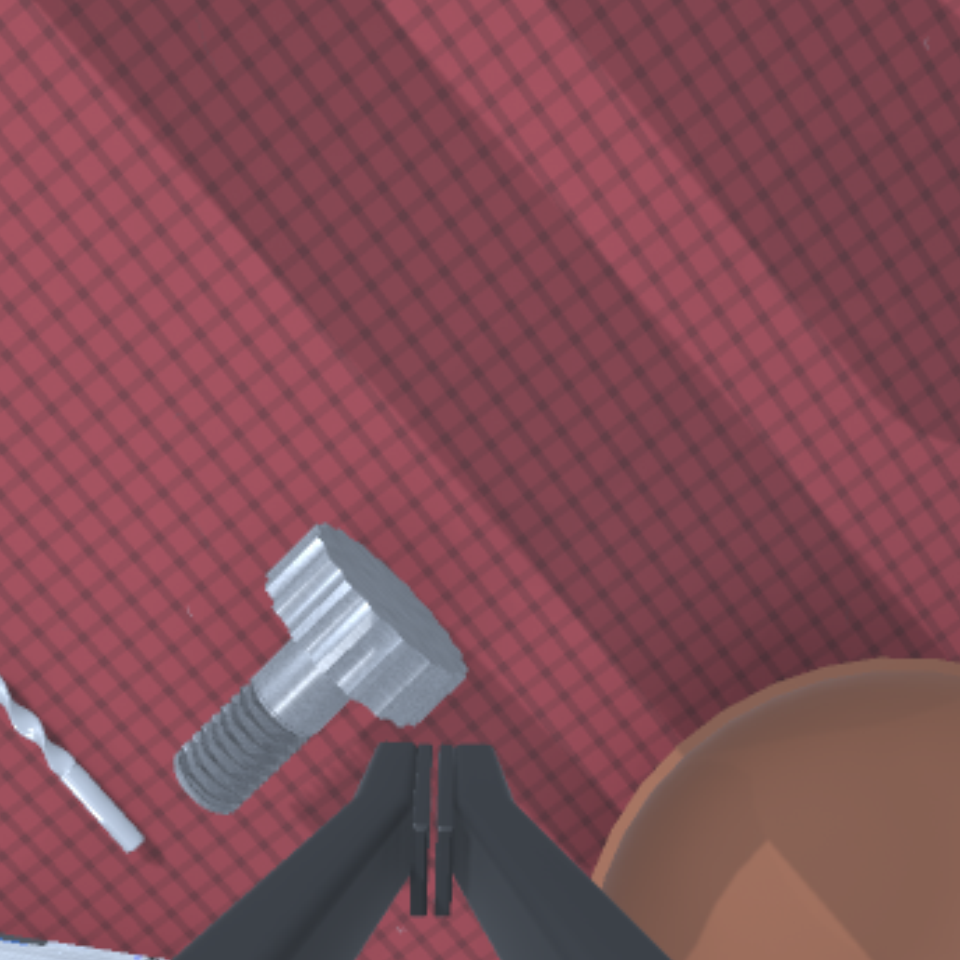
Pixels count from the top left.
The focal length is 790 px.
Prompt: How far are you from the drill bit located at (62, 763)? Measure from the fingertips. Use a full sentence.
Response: Measured from the fingertips, the drill bit located at (62, 763) is 13 centimeters away.

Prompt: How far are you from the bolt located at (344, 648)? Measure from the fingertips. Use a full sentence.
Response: Measured from the fingertips, the bolt located at (344, 648) is 4 centimeters away.

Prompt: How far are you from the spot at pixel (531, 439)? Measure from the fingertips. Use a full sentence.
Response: Measured from the fingertips, the spot at pixel (531, 439) is 10 centimeters away.

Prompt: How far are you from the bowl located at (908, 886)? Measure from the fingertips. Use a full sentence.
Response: Measured from the fingertips, the bowl located at (908, 886) is 17 centimeters away.

